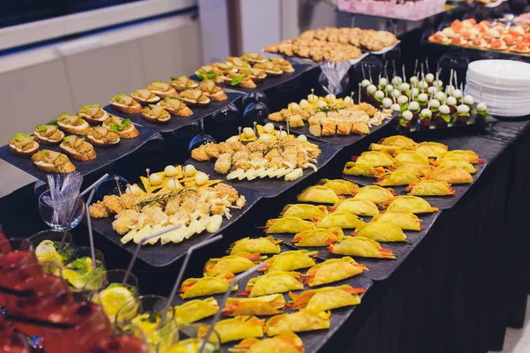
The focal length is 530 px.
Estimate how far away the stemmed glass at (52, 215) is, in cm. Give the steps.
Opposite edges: (38, 210), (84, 210)
Physical size ≈ 18.5 cm
Size in pixels = 84 - 38 = 46 px
Distance from the camera = focal length × physical size / size in pixels = 530 × 18.5 / 46 = 213.2 cm
